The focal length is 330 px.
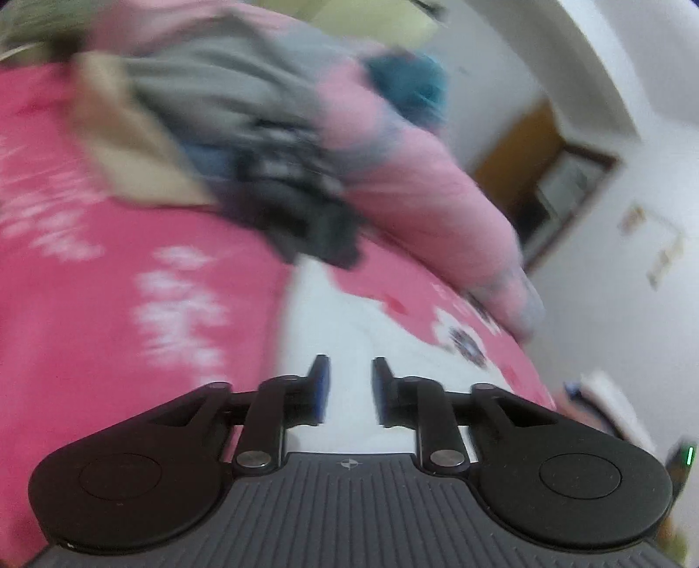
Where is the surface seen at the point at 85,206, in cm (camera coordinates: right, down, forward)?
(-23.1, -7.1, 21.0)

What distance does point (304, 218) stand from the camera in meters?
0.460

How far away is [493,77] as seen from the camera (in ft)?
6.790

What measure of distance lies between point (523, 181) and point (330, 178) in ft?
8.554

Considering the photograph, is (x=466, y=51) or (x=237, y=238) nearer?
(x=237, y=238)

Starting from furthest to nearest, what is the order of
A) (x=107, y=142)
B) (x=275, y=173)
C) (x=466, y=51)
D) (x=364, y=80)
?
1. (x=466, y=51)
2. (x=364, y=80)
3. (x=275, y=173)
4. (x=107, y=142)

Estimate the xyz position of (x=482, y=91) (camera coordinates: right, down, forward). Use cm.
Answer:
(106.4, -158.3, 213.5)

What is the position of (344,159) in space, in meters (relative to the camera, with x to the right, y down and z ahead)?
(-0.011, -0.255, 0.615)

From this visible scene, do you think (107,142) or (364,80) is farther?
(364,80)

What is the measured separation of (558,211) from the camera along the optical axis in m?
2.406

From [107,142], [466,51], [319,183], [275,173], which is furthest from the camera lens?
[466,51]

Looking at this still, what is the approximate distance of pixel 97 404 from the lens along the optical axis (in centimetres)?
12.2

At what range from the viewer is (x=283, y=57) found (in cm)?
37.3

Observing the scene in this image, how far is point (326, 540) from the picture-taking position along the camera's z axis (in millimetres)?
41

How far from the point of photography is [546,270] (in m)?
2.009

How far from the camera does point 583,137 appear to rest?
2.152 m

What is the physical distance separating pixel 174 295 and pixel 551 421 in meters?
0.247

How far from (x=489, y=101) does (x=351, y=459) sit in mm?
2856

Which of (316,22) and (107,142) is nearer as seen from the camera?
(107,142)

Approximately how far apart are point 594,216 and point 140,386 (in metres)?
2.533

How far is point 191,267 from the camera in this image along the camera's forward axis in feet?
0.872

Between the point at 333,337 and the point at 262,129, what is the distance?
0.279 metres

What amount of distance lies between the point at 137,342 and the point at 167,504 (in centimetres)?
16.2
